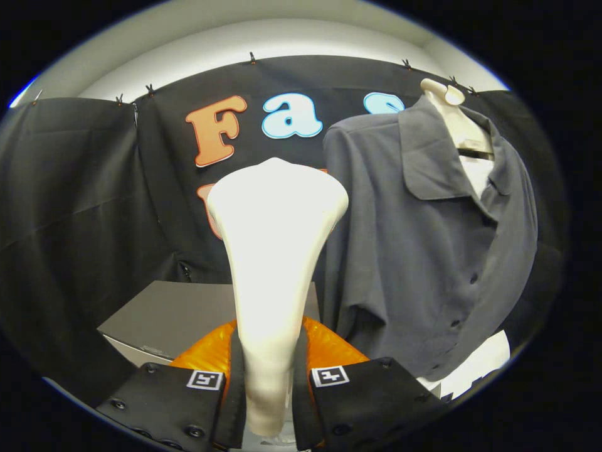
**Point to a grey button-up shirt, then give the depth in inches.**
(425, 251), 8.6 inches

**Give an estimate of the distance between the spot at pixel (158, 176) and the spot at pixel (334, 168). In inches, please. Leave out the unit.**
36.0

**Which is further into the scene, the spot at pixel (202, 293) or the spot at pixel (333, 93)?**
spot at pixel (333, 93)

